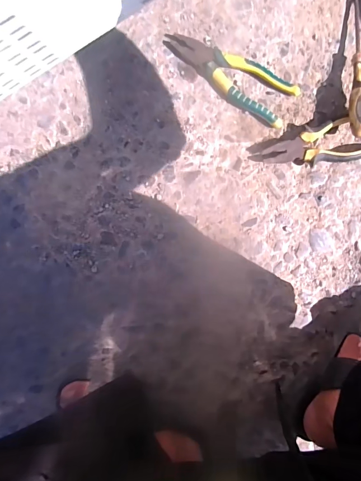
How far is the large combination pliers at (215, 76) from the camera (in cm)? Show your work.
Opposite edges: (165, 34), (282, 127)
Real size across the line of sight ≈ 22.1 cm
Size in pixels = √((282 − 165)² + (127 − 34)²) = 149 px
Focal length ≈ 340 px
Distance from the camera = focal length × real size ÷ size in pixels = 340 × 22.1 ÷ 149 = 50.4 cm
